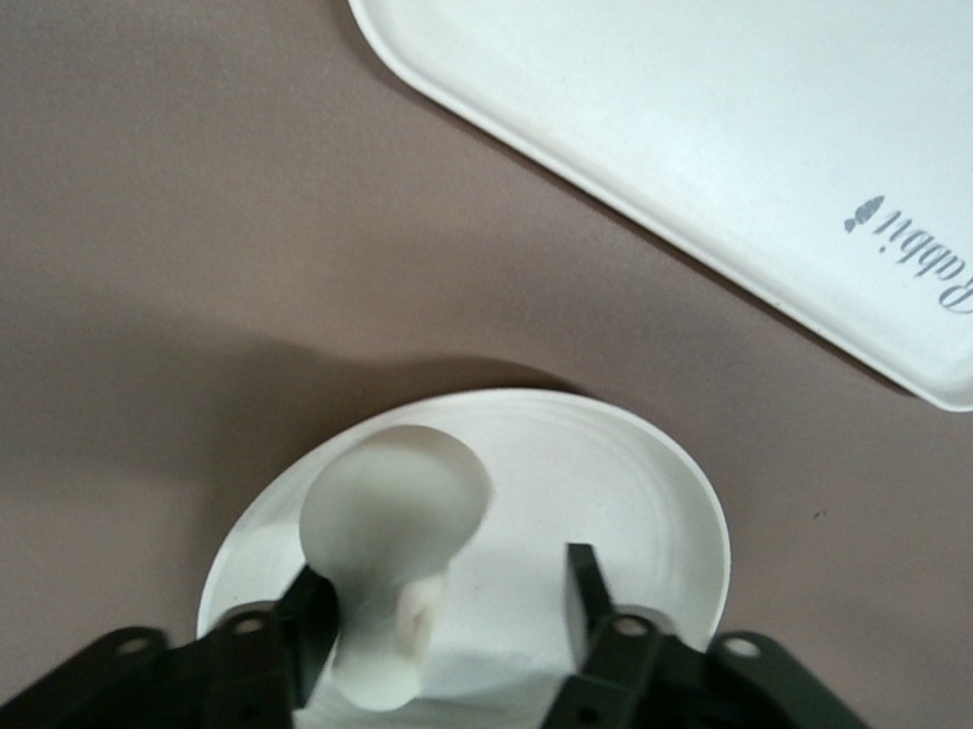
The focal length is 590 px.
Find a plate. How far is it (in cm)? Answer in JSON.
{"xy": [608, 486], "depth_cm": 22.3}
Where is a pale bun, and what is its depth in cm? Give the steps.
Pixel: (393, 553)
Opposite edges: (300, 533), (445, 585)
Apparent span = √((445 - 300)² + (585 - 533)²) = 154 px
Real span ≈ 3.6 cm
Distance from the camera = focal length × real span / apparent span = 590 × 3.6 / 154 = 13.8 cm
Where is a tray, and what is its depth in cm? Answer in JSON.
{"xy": [684, 151], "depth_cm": 18.2}
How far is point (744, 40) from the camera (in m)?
0.172
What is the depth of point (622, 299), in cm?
20.3
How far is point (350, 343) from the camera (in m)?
0.189
